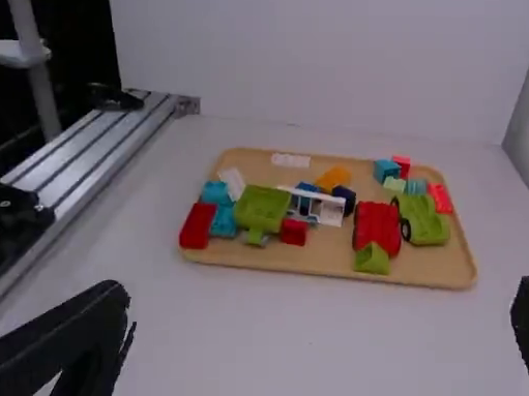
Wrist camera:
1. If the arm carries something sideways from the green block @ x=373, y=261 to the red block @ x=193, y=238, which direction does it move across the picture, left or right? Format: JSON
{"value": "left"}
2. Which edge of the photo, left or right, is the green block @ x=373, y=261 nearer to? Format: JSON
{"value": "right"}
